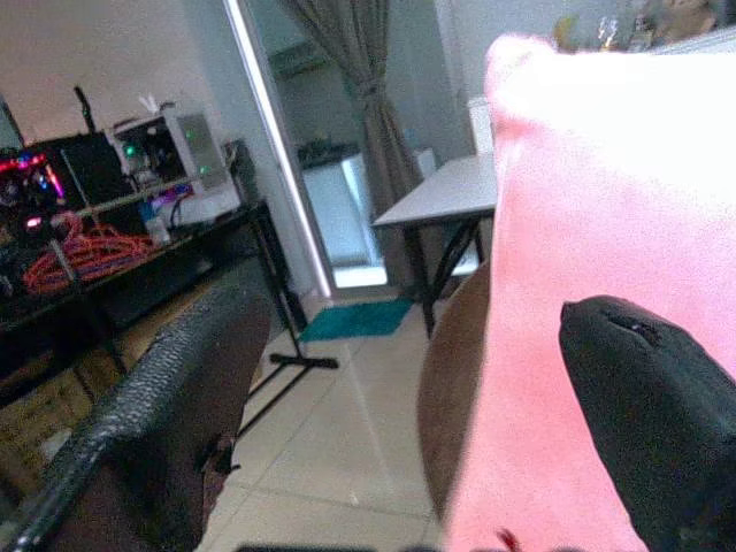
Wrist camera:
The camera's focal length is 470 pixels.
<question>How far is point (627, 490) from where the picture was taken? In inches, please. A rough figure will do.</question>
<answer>3</answer>
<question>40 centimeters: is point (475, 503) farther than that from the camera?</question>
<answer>no</answer>
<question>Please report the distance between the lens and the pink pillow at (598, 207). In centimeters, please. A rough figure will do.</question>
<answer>21</answer>
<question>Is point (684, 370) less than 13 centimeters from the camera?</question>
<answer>yes</answer>
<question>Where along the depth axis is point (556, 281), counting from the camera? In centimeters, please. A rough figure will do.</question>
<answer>21</answer>
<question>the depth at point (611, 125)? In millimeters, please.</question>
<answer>216</answer>
